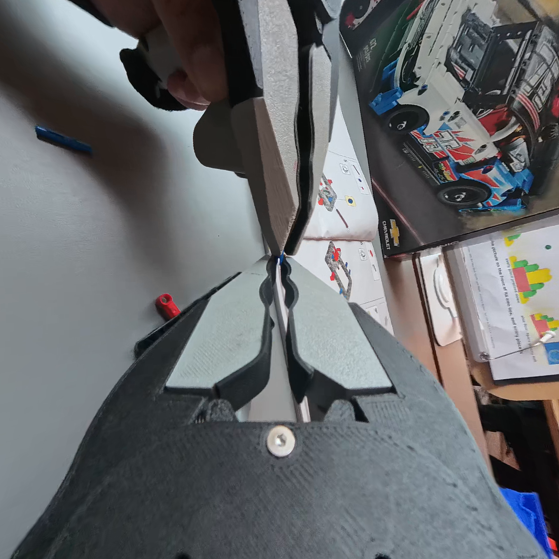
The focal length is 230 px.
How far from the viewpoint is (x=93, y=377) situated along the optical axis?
0.411 feet

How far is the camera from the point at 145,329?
0.476 ft

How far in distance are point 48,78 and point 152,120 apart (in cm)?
5.5

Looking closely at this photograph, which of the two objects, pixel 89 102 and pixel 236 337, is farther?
pixel 89 102

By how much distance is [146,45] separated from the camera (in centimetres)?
13.6

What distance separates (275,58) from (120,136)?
12.8cm

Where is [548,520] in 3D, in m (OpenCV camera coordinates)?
(1.395, 1.251, 1.217)

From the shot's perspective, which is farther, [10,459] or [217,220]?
[217,220]

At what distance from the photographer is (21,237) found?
0.390 ft

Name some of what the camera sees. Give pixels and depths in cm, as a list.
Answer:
- blue pin [281, 257]: 12.6 cm

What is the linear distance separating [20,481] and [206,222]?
0.548 ft

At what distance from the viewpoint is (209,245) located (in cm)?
18.4

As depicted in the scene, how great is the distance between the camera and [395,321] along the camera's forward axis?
0.348 m

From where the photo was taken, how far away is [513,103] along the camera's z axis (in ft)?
0.860

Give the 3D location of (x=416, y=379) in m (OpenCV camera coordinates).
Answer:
(0.039, 0.029, 0.067)

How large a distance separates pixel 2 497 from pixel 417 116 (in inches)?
20.25

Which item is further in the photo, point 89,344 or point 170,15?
point 89,344

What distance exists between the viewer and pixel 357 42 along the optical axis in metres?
0.416
